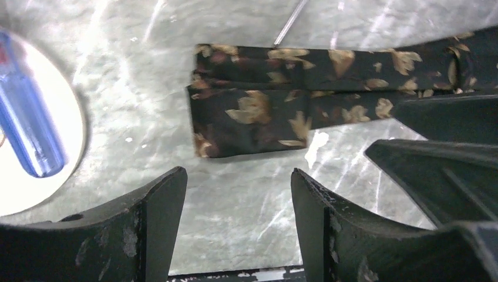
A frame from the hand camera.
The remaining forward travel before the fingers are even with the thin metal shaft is 10.2 cm.
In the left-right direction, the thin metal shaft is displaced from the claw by 3.0 cm to the right.
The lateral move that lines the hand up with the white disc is 13.8 cm to the left.
